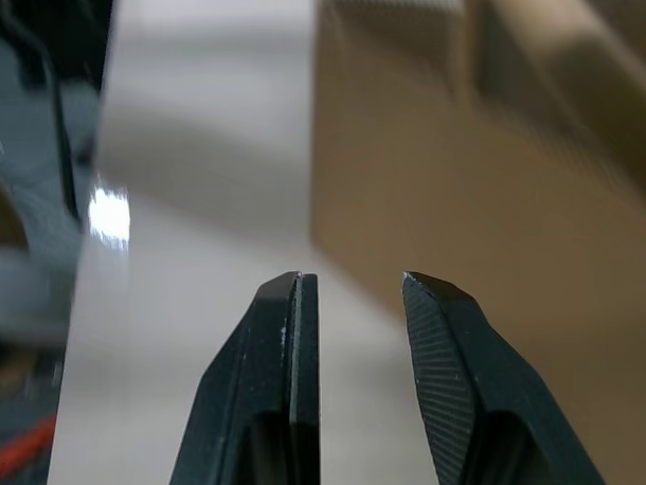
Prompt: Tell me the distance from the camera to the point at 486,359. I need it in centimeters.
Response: 6.5 cm

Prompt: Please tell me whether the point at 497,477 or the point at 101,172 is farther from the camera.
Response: the point at 101,172

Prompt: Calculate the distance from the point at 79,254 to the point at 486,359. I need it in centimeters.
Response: 22.9 cm

